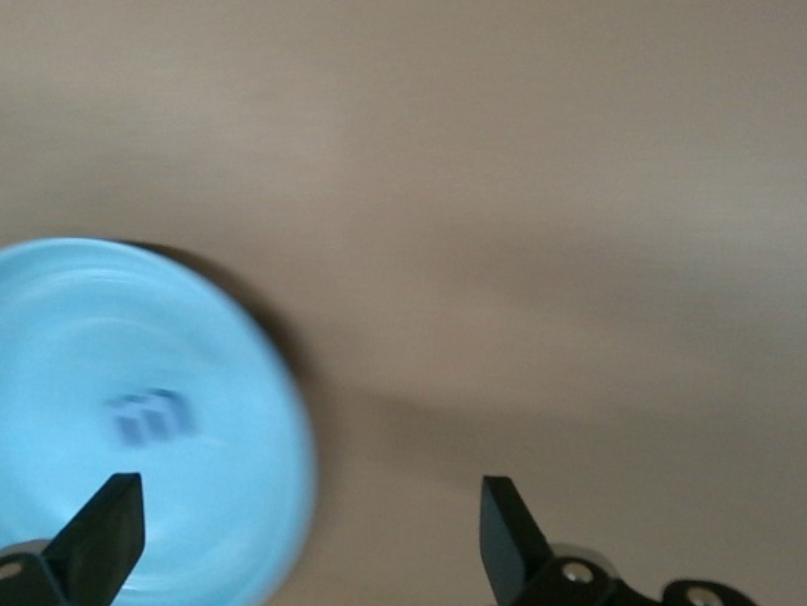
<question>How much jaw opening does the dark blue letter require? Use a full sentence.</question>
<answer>The real-world width of the dark blue letter is close to 2.4 cm.</answer>
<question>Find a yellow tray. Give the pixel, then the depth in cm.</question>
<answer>I can't see the yellow tray here.</answer>
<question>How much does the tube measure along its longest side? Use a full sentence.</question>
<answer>I can't answer that: there isn't a tube in the photo.</answer>
